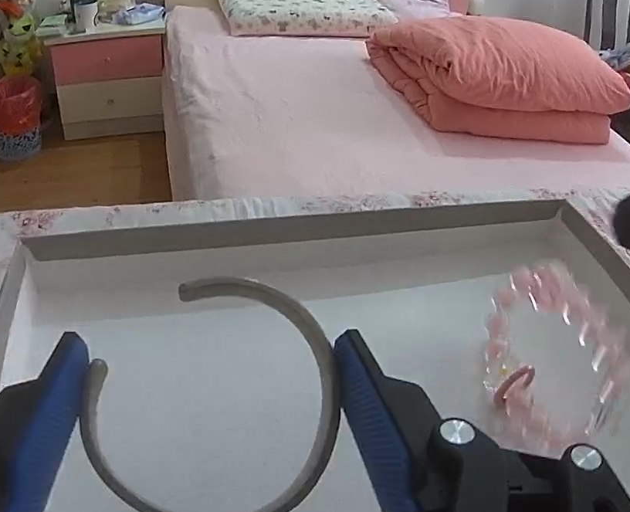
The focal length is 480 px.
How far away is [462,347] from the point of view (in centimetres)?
22.4

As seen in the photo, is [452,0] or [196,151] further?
[452,0]

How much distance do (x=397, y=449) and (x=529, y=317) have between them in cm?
19.6

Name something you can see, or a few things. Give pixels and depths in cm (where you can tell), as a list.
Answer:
- pink beaded bracelet [554, 345]
- red-lined bin [12, 122]: 145.3 cm
- white shallow tray [291, 224]: 23.3 cm
- pink bed [367, 122]: 111.4 cm
- nightstand [110, 74]: 158.4 cm

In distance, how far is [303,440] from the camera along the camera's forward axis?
177 millimetres

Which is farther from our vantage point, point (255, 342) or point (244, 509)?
point (255, 342)

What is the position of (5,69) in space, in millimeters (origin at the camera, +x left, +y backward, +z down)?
(1240, -1526, -766)

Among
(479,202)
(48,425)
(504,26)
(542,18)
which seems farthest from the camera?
(542,18)

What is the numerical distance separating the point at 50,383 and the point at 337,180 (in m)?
0.849

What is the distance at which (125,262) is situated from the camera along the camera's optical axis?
21.2 cm

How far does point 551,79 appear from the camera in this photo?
1071 millimetres

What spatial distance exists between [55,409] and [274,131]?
0.989 m

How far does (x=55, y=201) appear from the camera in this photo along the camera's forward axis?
1413 millimetres

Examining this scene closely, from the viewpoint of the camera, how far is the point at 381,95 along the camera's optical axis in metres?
1.258

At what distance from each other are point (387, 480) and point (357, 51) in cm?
161.9

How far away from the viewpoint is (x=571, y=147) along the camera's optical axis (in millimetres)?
1189

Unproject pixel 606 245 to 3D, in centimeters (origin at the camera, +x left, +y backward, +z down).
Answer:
(-18.5, -25.7, -0.3)

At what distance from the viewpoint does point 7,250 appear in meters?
0.228
